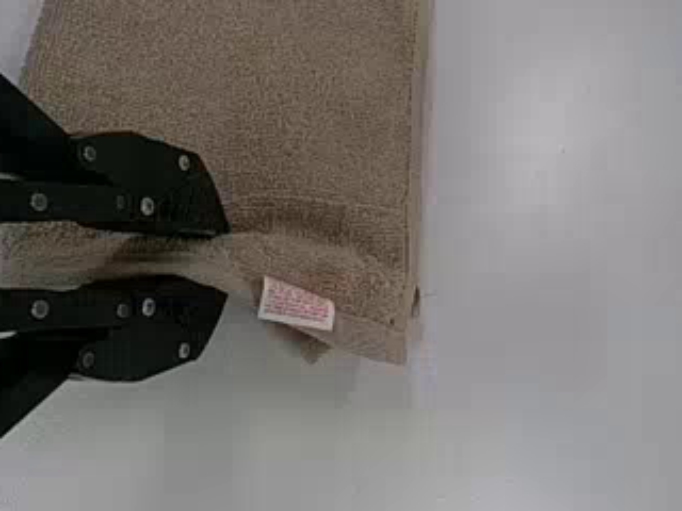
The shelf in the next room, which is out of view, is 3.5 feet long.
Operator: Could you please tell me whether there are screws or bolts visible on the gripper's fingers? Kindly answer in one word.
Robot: Yes
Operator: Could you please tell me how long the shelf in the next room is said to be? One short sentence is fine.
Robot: The shelf in the next room is 3.5 feet long.
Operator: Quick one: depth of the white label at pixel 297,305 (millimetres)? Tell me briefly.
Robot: Roughly 177 millimetres from the viewpoint.
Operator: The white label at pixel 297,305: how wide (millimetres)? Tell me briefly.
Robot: 14 millimetres or so.
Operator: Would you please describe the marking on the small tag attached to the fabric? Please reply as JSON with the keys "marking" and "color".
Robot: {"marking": "lines of printed text", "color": "red"}
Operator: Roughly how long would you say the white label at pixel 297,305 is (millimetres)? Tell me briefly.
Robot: 29 millimetres or so.
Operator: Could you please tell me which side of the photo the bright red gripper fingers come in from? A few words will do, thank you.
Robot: The left, but they're black.
